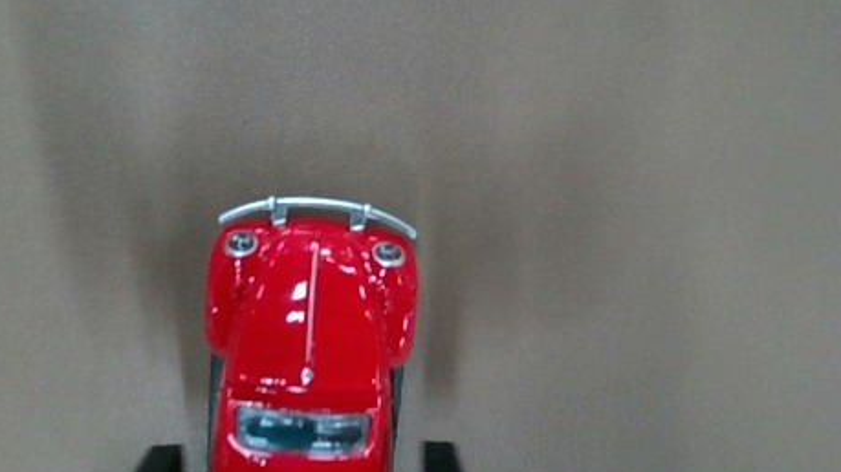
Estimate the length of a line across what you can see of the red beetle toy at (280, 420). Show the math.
Actual size ≈ 3.8 cm
Edge pixels: (212, 417), (393, 425)
Apparent size = √((393 - 212)² + (425 - 417)²) = 181 px
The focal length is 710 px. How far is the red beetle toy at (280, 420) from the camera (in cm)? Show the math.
Depth = focal length · actual size / apparent size = 710 · 3.8 / 181 = 14.9 cm
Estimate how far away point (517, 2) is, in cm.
15.9
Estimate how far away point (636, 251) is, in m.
0.172
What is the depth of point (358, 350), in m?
0.146
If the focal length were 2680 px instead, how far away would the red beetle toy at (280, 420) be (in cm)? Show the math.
Depth = focal length · actual size / apparent size = 2680 · 3.8 / 181 = 56.3 cm
